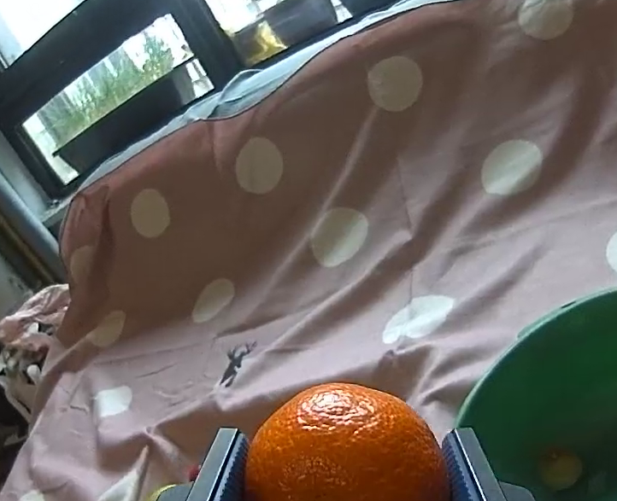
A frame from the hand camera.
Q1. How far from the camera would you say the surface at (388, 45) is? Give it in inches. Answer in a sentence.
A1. Relative to the camera, the surface at (388, 45) sits at a depth of 23.8in.

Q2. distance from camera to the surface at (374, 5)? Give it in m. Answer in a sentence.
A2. The z-distance from the camera to the surface at (374, 5) is 1.223m.

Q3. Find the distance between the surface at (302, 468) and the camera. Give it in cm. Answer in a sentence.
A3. The depth of the surface at (302, 468) is 9.4cm.

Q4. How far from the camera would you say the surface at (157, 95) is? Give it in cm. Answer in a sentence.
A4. The surface at (157, 95) lies at roughly 136.2cm from the camera.

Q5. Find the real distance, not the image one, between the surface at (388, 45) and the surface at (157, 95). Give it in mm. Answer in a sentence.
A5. From the surface at (388, 45) to the surface at (157, 95) it is 929mm.

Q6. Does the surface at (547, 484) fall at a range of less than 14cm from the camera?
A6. no

